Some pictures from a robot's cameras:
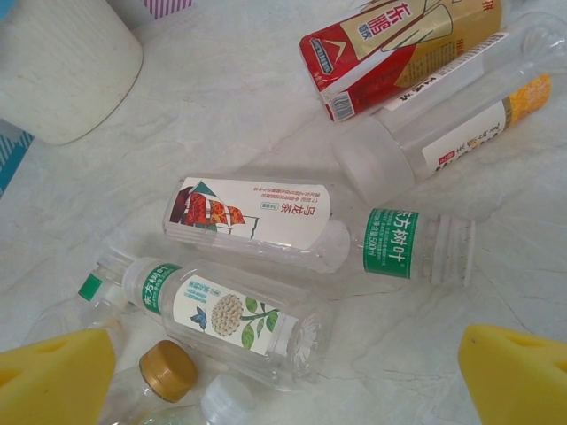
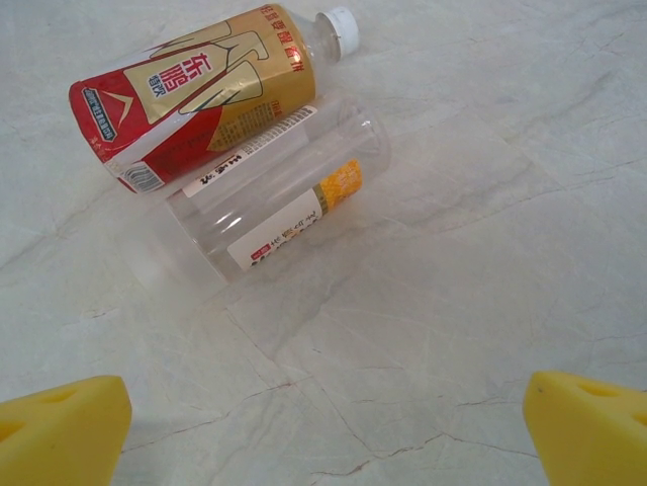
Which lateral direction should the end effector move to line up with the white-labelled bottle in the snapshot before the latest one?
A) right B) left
A
